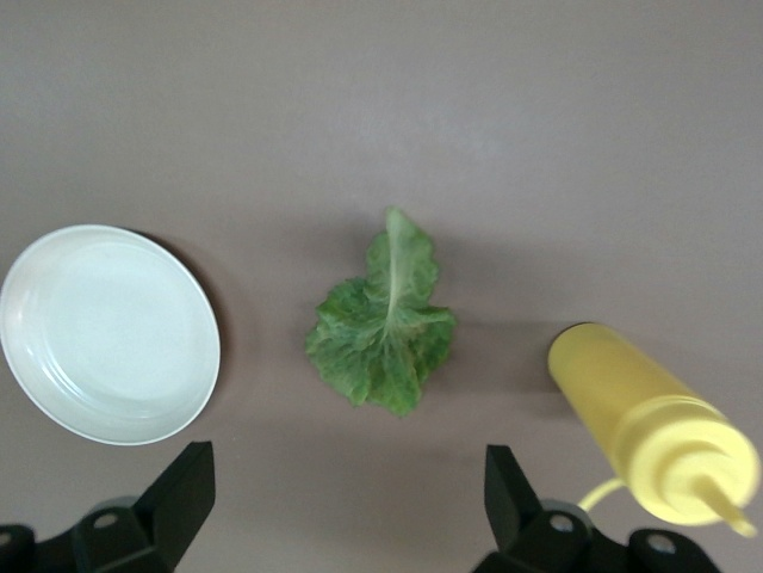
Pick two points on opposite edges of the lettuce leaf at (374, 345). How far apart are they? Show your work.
Actual span ≈ 14.0 cm
Edges: (340, 393), (434, 262)
Apparent span = sqrt((434 - 340)^2 + (393 - 262)^2) = 161 px
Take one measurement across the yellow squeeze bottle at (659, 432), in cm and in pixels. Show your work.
Actual span ≈ 6.2 cm
Edges: (618, 476), (696, 394)
Apparent span = sqrt((696 - 618)^2 + (476 - 394)^2) = 113 px
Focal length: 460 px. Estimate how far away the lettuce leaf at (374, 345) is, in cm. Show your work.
Distance from the camera = focal length * actual span / apparent span = 460 * 14.0 / 161 = 40.0 cm
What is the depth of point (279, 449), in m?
0.431
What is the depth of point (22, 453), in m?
0.454
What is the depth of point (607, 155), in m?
0.354
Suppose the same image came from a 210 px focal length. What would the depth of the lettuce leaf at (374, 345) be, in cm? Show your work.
Distance from the camera = focal length * actual span / apparent span = 210 * 14.0 / 161 = 18.3 cm
